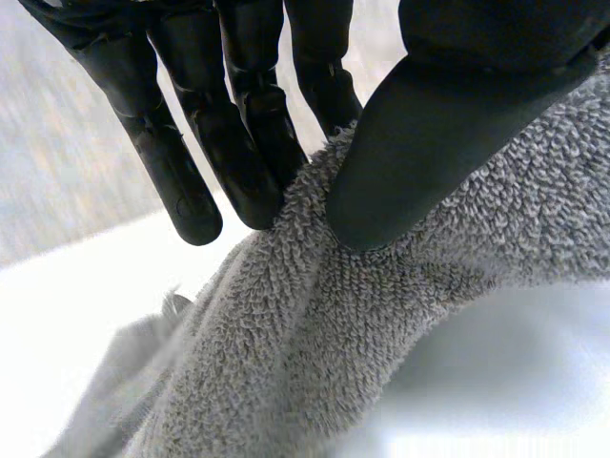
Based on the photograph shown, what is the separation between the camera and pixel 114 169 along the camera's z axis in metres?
0.611

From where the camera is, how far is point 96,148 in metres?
0.593

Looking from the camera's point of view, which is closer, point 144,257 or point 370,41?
point 144,257

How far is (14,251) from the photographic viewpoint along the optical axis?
589 mm

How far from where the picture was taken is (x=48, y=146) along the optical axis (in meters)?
0.567

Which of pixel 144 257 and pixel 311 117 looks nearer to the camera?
pixel 144 257

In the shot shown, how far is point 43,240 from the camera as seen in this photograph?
23.65 inches

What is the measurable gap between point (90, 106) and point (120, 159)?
0.293 ft

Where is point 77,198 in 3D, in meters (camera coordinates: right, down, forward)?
(-0.371, -0.054, 0.603)

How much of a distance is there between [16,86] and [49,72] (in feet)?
0.156

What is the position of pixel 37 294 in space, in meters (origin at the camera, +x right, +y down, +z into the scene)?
(-0.349, 0.081, 0.482)

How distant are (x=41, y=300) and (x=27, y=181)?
21.8cm

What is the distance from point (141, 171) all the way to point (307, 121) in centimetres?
31.3

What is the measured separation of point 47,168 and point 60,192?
1.58 inches

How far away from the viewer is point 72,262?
0.547 m

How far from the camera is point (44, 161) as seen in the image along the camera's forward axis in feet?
1.873

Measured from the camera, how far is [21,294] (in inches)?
19.26

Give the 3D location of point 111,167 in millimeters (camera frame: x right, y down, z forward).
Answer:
(-317, -106, 609)

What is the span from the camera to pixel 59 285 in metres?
0.488

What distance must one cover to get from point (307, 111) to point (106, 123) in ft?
1.135

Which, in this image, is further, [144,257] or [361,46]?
[361,46]
